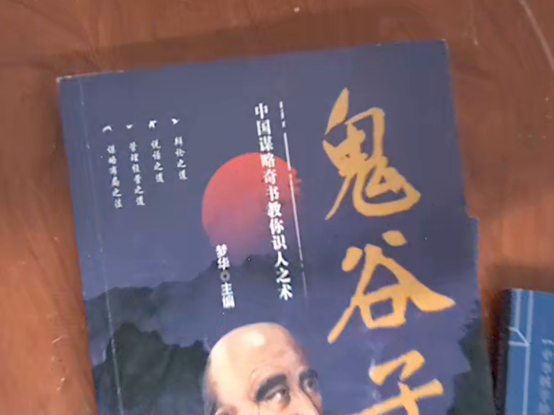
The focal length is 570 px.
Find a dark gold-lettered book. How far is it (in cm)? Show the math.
Position in the image: (275, 224)
Opposite edges: (98, 406), (487, 360)
Size in pixels = √((487 - 98)² + (406 - 360)²) = 392 px
Real size ≈ 15.2 cm
Depth = focal length × real size / size in pixels = 570 × 15.2 / 392 = 22.1 cm
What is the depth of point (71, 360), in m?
0.218
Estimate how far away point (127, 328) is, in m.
0.206
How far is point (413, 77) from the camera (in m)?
0.221
